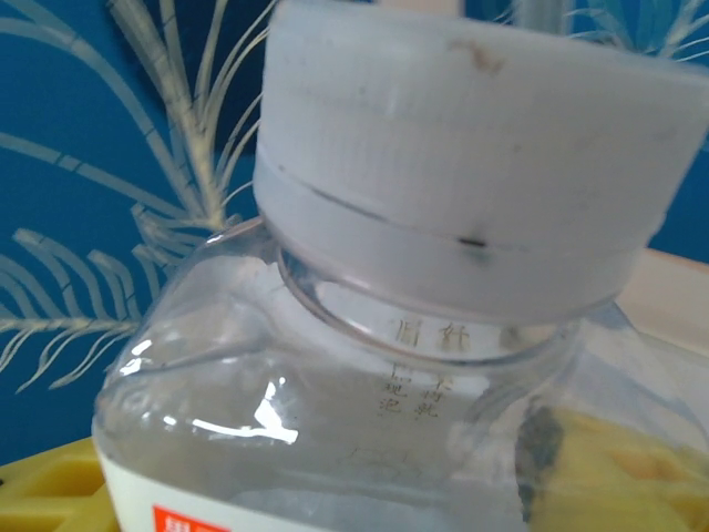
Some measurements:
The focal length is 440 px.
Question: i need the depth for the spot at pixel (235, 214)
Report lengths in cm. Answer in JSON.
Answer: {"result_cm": 28.8}

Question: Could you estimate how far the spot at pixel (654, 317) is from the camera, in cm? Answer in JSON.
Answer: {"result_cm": 58.1}

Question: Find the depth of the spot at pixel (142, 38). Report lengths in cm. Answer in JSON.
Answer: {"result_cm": 21.8}

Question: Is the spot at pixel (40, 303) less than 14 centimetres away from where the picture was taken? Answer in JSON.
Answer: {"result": false}

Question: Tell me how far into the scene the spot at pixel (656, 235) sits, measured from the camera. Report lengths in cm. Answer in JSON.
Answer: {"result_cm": 52.0}

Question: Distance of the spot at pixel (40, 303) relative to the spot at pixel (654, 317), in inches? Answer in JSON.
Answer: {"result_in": 26.4}

